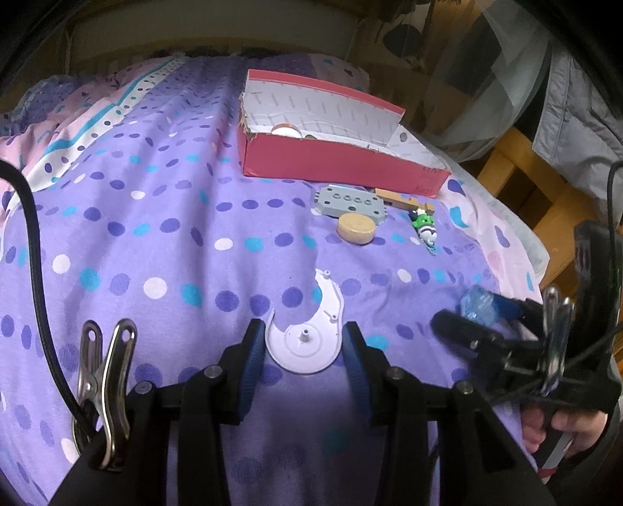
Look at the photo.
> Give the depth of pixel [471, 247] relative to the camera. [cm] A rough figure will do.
About 24 cm
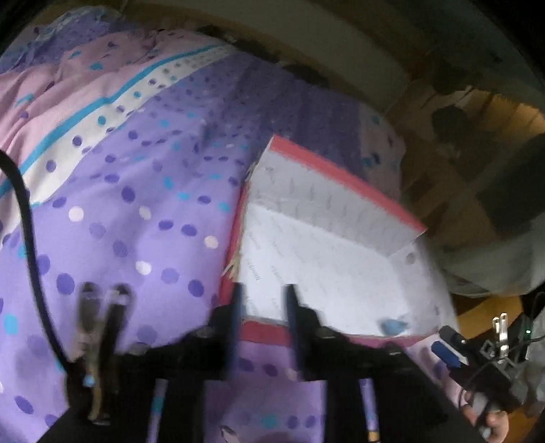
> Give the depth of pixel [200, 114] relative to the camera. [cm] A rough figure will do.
About 28 cm
